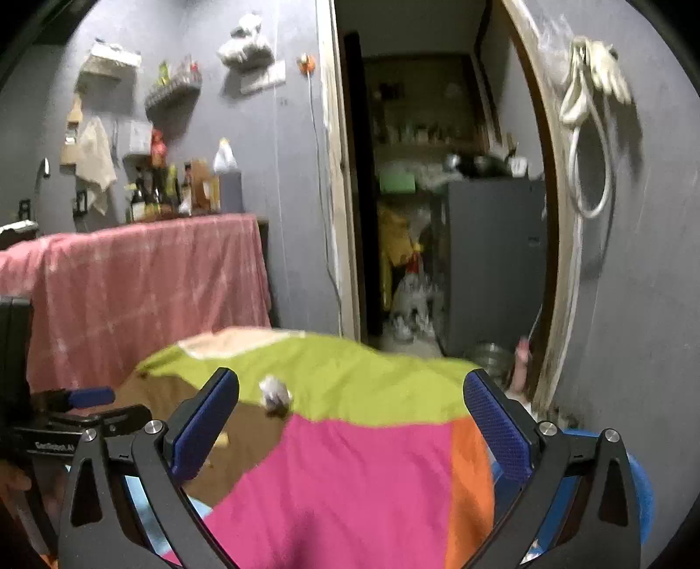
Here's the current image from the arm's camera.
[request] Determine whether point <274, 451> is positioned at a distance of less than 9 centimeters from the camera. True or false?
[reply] false
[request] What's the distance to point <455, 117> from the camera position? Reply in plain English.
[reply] 158.2 centimeters.
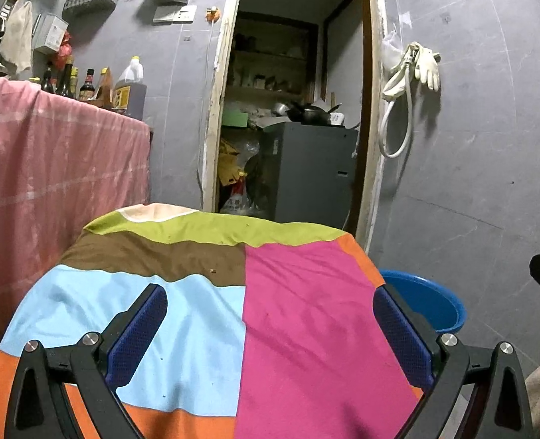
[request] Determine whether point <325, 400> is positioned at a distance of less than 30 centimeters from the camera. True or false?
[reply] true
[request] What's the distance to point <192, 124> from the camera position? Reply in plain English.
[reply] 82.1 centimeters.
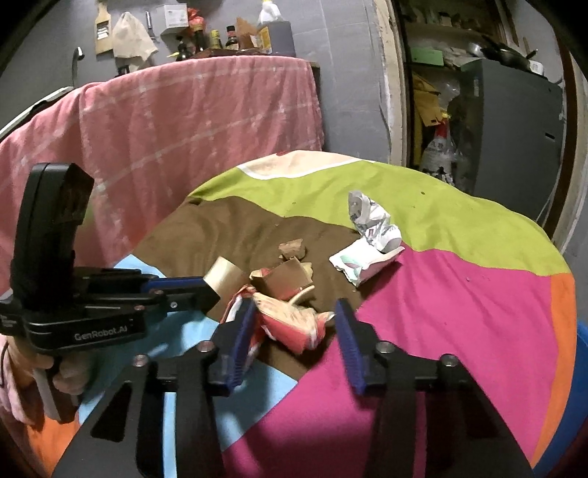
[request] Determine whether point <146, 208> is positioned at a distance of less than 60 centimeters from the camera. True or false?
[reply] true
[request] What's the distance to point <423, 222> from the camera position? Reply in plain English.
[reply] 20.1 centimeters.
